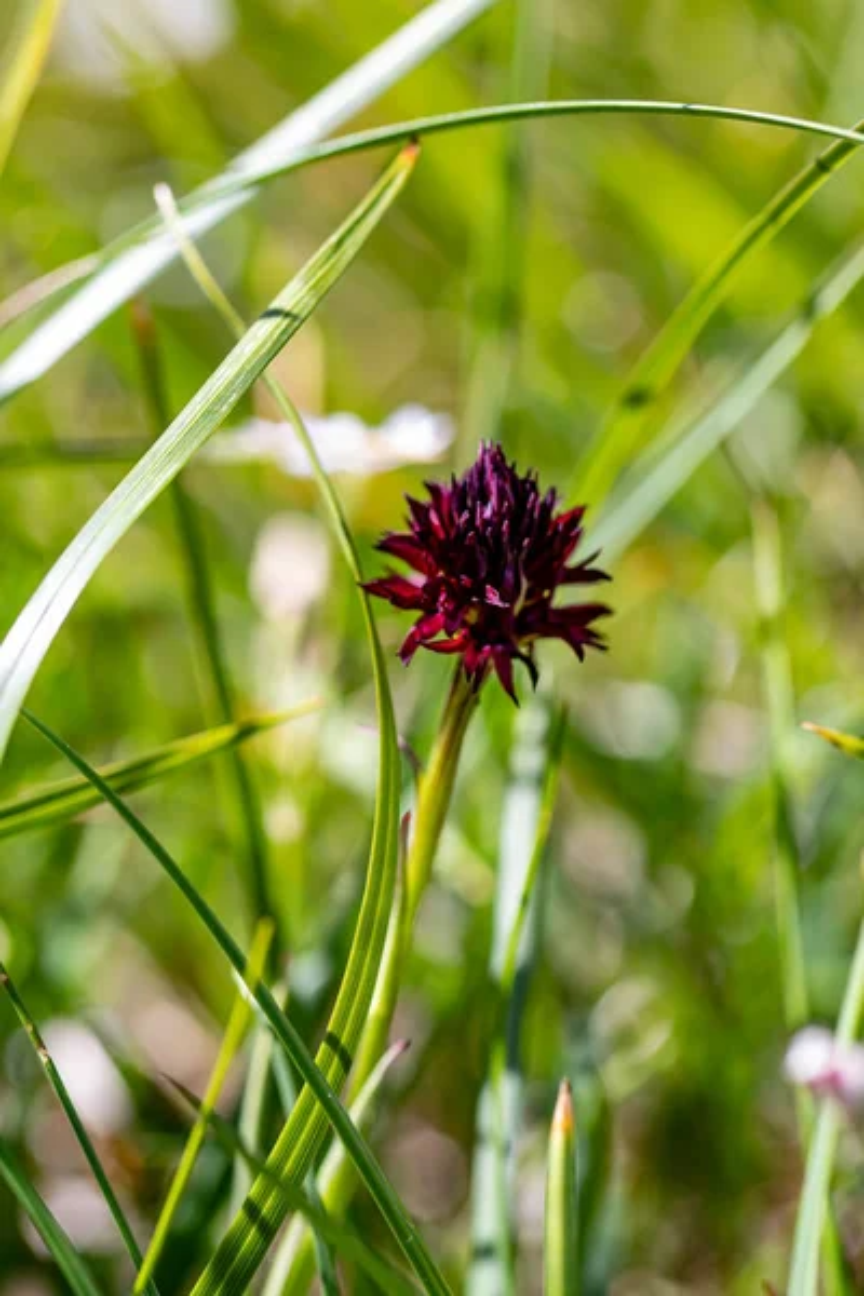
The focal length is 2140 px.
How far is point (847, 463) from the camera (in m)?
0.332
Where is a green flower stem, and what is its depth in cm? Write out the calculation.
Location: (417, 867)
Edges: (353, 1096), (461, 664)
Size in pixels = √((461 − 353)² + (1096 − 664)²) = 445 px
Physical size ≈ 3.4 cm
Depth = focal length × physical size ÷ size in pixels = 2140 × 3.4 ÷ 445 = 16.4 cm
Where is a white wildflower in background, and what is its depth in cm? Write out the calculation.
Location: (340, 443)
Edges: (206, 450), (452, 437)
Size in pixels = √((452 − 206)² + (450 − 437)²) = 246 px
Physical size ≈ 2.8 cm
Depth = focal length × physical size ÷ size in pixels = 2140 × 2.8 ÷ 246 = 24.4 cm
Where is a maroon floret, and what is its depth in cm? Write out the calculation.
Location: (491, 571)
Edges: (437, 482), (536, 677)
Size in pixels = √((536 − 437)² + (677 − 482)²) = 219 px
Physical size ≈ 1.7 cm
Depth = focal length × physical size ÷ size in pixels = 2140 × 1.7 ÷ 219 = 16.6 cm
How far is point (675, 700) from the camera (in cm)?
29.3
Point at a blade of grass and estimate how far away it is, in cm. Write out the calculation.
Location: (204, 625)
Edges: (139, 301), (275, 949)
Size in pixels = √((275 − 139)² + (949 − 301)²) = 662 px
Physical size ≈ 6.4 cm
Depth = focal length × physical size ÷ size in pixels = 2140 × 6.4 ÷ 662 = 20.7 cm
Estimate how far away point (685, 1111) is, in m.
0.236
